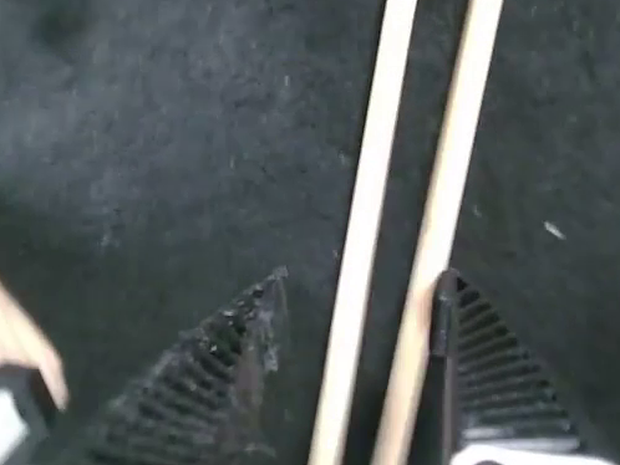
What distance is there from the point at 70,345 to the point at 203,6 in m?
0.08

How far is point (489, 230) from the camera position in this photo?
0.12 meters

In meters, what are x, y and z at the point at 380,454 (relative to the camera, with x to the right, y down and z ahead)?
(0.016, 0.052, 0.132)

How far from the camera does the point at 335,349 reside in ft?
0.42

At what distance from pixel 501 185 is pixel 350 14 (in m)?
0.05

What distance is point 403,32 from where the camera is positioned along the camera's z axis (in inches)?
4.51

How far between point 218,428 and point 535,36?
0.10 m

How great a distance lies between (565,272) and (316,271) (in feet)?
0.18

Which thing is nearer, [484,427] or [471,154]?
[484,427]

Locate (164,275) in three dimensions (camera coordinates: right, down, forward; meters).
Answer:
(-0.032, 0.009, 0.126)

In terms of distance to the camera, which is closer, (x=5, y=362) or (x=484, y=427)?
(x=484, y=427)

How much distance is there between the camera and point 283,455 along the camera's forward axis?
0.438 feet

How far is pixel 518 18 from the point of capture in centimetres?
11.4

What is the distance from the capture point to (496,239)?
4.82 inches

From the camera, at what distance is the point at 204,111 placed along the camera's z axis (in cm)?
11.9

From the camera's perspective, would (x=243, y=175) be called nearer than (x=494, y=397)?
No

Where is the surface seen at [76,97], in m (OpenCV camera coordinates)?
(-0.049, -0.028, 0.120)

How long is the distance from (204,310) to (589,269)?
0.281ft

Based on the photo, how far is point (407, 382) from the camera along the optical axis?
128mm

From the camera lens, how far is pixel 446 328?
4.30 inches

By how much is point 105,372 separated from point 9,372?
0.83 inches
